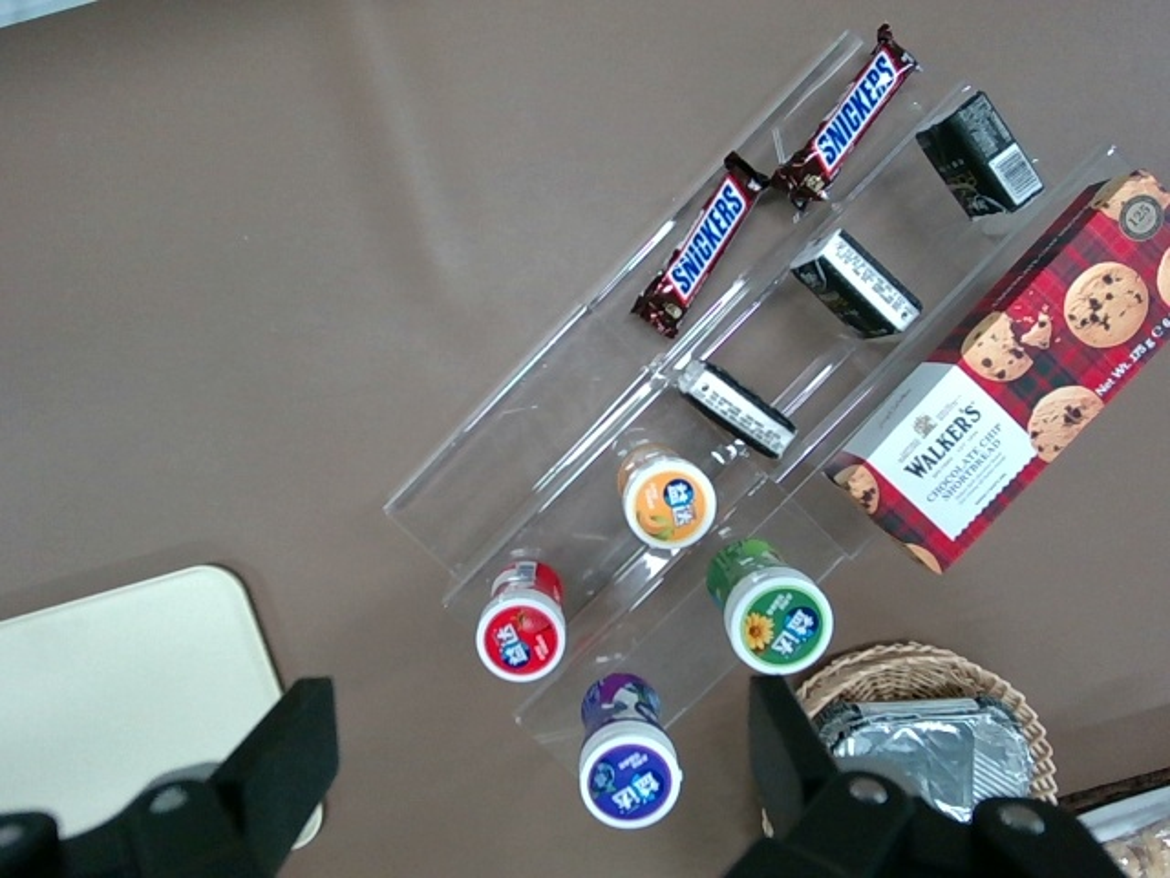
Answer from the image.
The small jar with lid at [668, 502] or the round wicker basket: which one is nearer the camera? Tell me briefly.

The small jar with lid, it seems.

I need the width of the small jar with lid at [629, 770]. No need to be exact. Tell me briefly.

Just about 5 cm.

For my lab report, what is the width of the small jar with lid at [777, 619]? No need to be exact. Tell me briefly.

My estimate is 5 cm.

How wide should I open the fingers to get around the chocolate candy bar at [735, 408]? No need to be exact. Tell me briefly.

Best guess: 3 cm.

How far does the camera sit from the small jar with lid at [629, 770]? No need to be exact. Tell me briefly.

The depth is 41 cm.

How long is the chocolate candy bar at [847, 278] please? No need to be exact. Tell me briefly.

It's 7 cm long.

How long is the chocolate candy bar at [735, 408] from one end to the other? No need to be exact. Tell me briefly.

I make the chocolate candy bar at [735, 408] about 9 cm.

